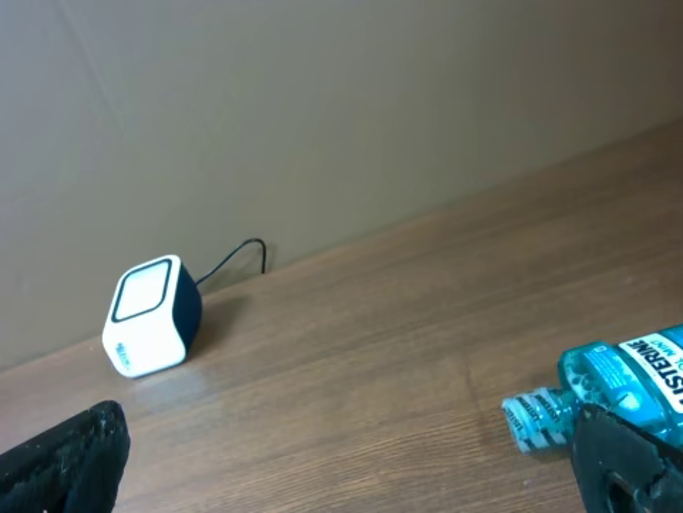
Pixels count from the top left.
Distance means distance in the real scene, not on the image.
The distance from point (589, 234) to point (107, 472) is 46 centimetres.
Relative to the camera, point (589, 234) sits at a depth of 44 centimetres.
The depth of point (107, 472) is 9 centimetres.
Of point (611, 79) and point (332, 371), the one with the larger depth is point (611, 79).
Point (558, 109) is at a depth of 58 centimetres.
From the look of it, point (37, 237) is 62 centimetres from the camera.
